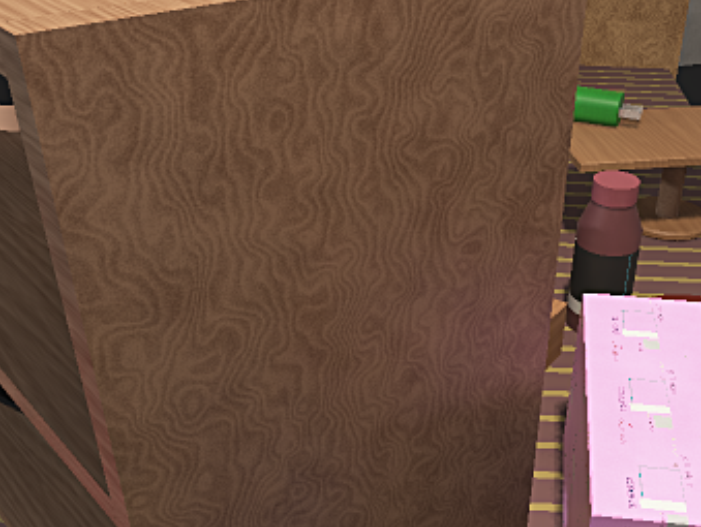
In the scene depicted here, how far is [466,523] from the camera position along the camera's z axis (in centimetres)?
37.5

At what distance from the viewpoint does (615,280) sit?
1.887ft

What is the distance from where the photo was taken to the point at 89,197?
21.4cm

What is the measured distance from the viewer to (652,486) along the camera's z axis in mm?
328

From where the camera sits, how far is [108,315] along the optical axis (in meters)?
0.23

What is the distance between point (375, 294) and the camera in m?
0.28

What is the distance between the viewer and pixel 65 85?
20.1 cm

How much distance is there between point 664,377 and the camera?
389 mm

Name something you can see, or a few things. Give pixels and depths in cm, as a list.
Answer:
- bottle (606,242): 56.3 cm
- charger (602,106): 71.0 cm
